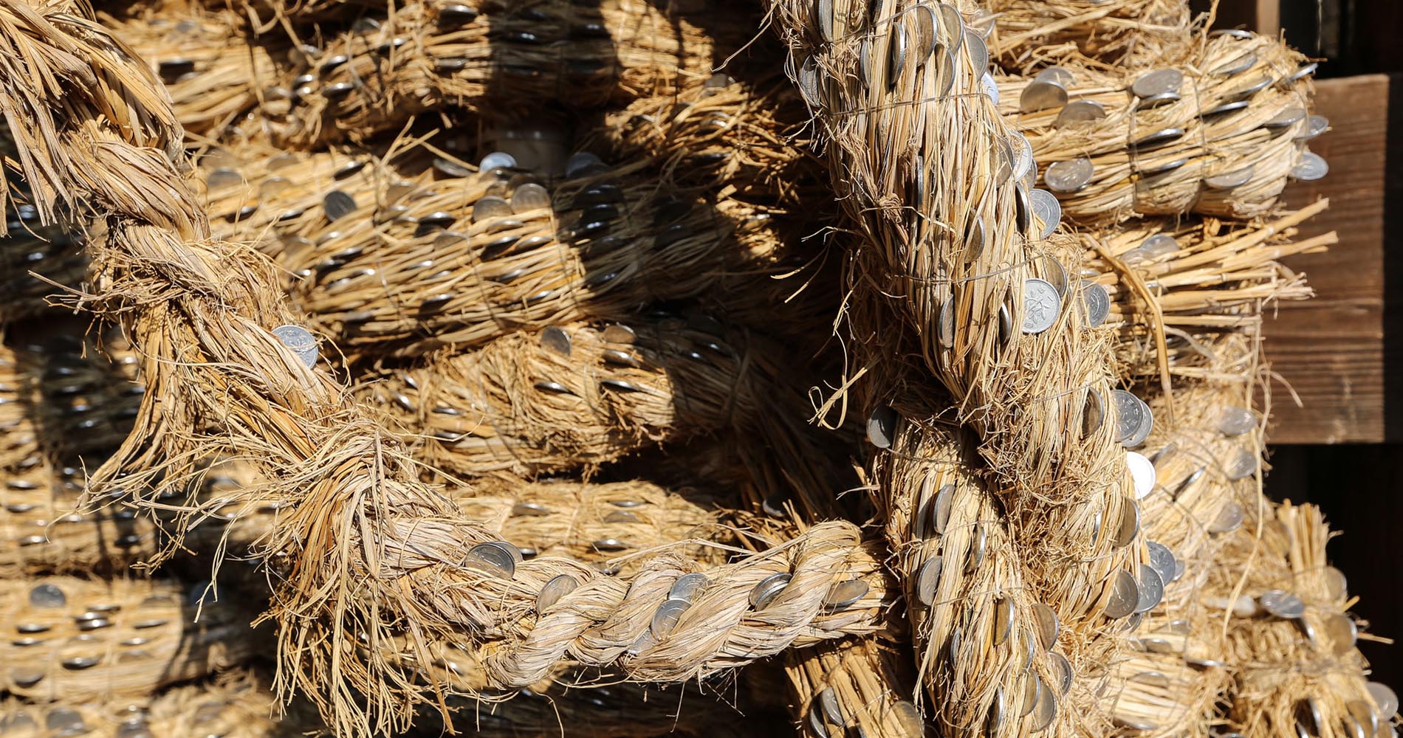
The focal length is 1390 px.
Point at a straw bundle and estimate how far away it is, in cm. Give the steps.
Position in the image: (580, 395)
Edges: (372, 400), (776, 367)
Apparent size = sqrt((776 - 372)^2 + (400 - 367)^2) = 405 px
Real size: about 17.9 cm
Distance = focal length * real size / apparent size = 1390 * 17.9 / 405 = 61.4 cm
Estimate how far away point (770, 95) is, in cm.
57.9
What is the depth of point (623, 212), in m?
0.605
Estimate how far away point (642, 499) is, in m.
0.630
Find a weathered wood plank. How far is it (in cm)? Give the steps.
Position in the image: (1339, 280)
Edges: (1322, 442), (1359, 77)
Apparent size = sqrt((1359 - 1322)^2 + (442 - 77)^2) = 367 px
Real size: about 18.1 cm
Distance = focal length * real size / apparent size = 1390 * 18.1 / 367 = 68.6 cm
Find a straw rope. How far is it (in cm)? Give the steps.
Position in the image: (1192, 122)
Edges: (1033, 150), (1308, 111)
Apparent size = sqrt((1308 - 1033)^2 + (150 - 111)^2) = 278 px
Real size: about 11.4 cm
Distance = focal length * real size / apparent size = 1390 * 11.4 / 278 = 57.0 cm
